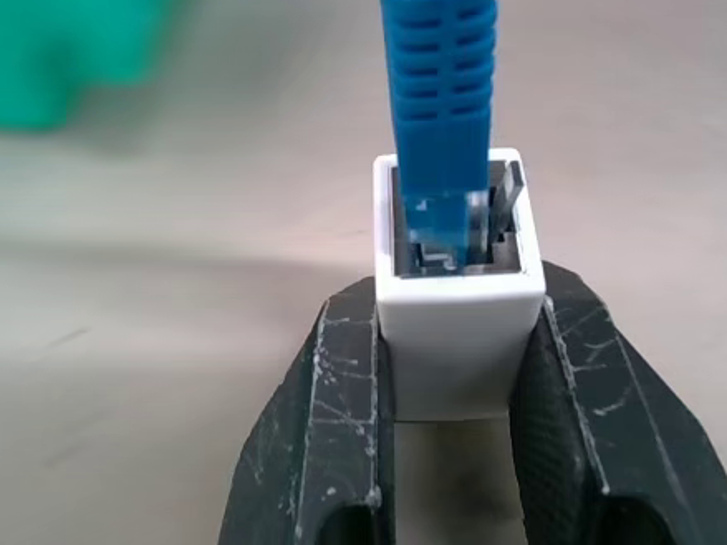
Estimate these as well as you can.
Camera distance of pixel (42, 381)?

approximately 104mm

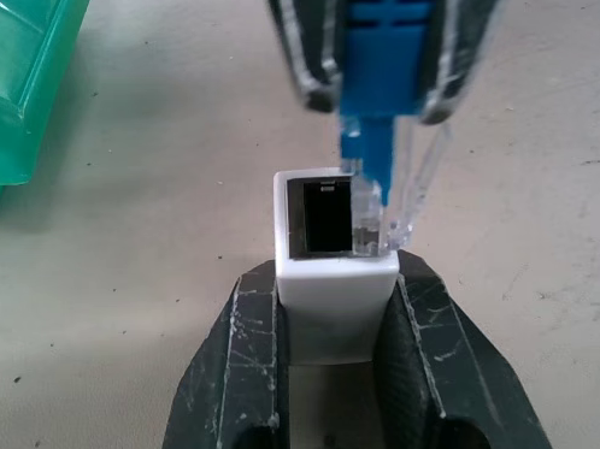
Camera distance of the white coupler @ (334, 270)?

approximately 73mm

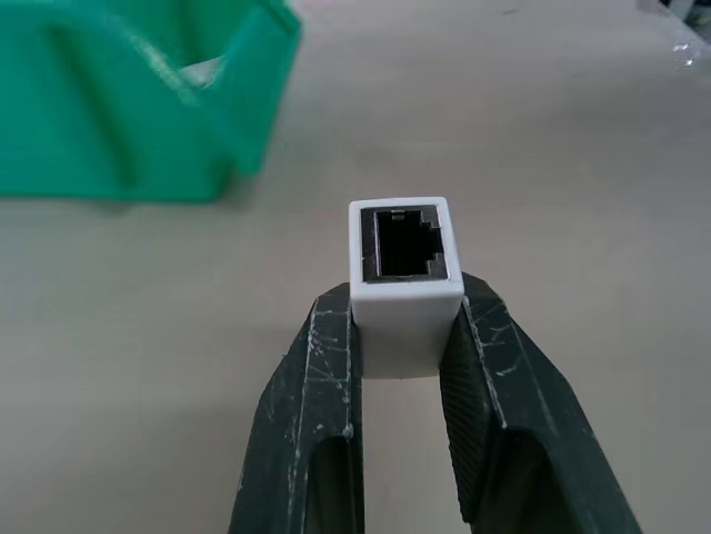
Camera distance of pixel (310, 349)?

approximately 69mm

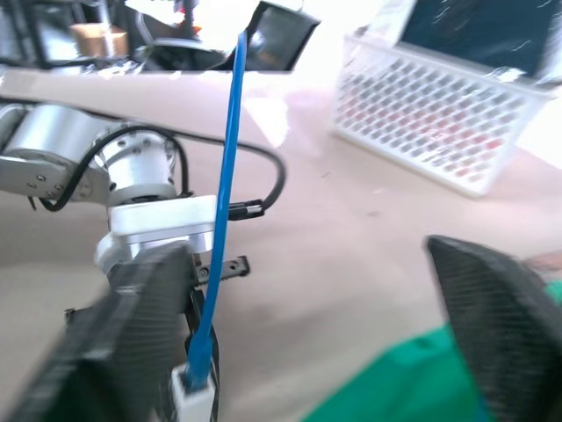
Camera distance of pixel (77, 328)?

approximately 60mm

